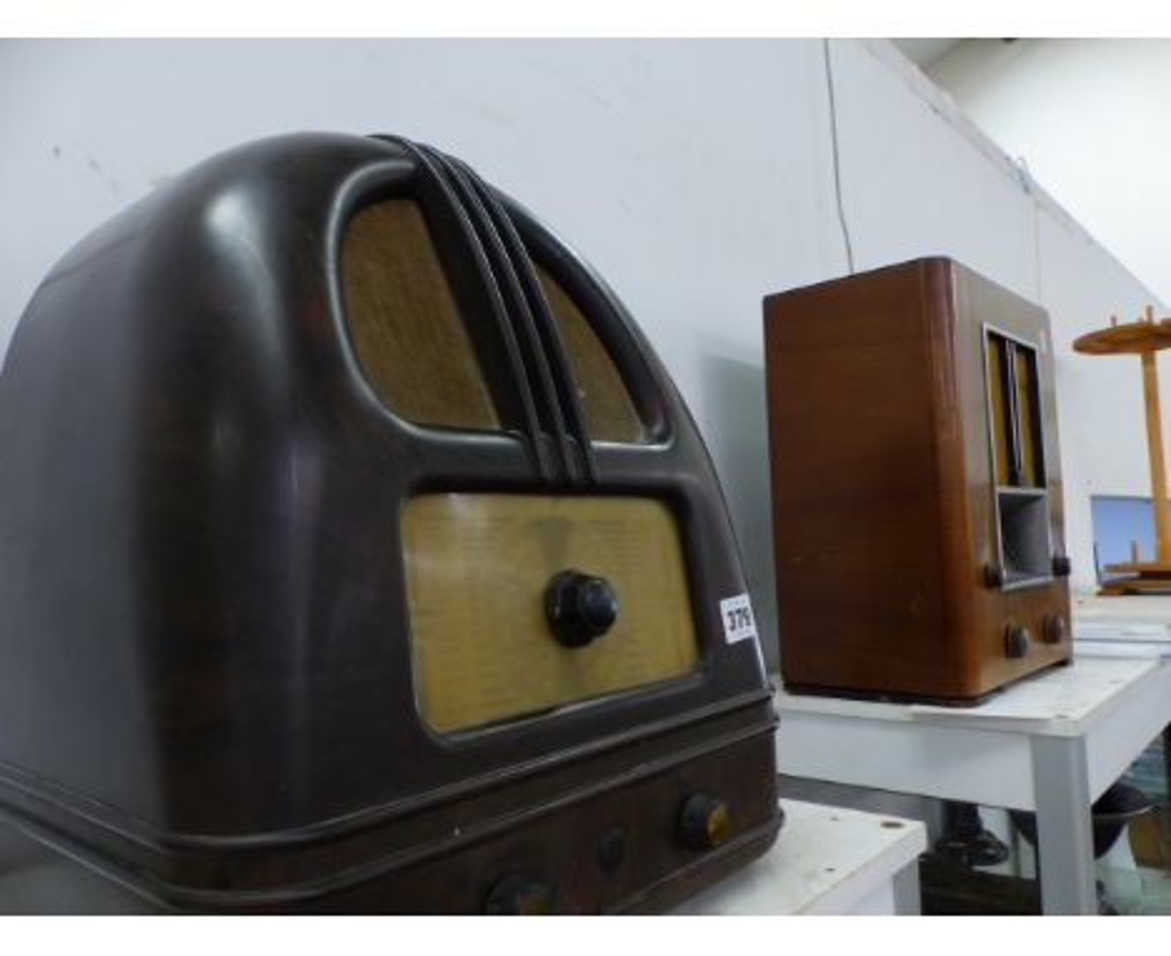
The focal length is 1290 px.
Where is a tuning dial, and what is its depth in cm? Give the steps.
Position in the image: (579, 606)
Endpoints: (569, 571), (589, 641)
Size in the image = √((589 − 569)² + (641 − 571)²) = 73 px
Physical size ≈ 4.3 cm
Depth = focal length × physical size / size in the image = 1290 × 4.3 / 73 = 76.0 cm
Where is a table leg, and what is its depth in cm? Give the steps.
Position in the image: (1064, 827)
Endpoints: (1057, 737), (1069, 914)
Size in the image = √((1069 − 1057)² + (914 − 737)²) = 177 px
Physical size ≈ 15.6 cm
Depth = focal length × physical size / size in the image = 1290 × 15.6 / 177 = 113.7 cm
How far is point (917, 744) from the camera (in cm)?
122.9
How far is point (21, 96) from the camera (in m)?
0.945
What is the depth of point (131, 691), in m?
0.681
